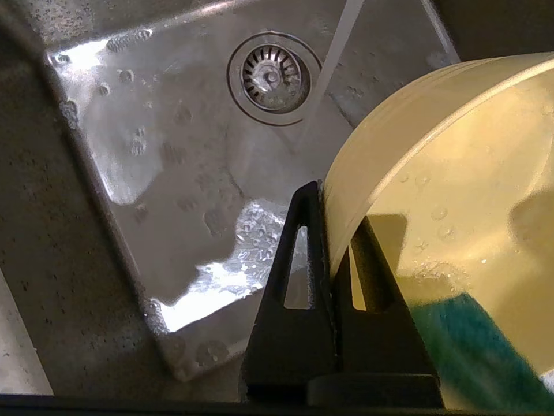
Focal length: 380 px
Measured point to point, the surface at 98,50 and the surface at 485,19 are 44.1 centimetres apart.
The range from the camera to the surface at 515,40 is 40.5 centimetres.
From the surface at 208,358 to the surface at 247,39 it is 36.9 centimetres.
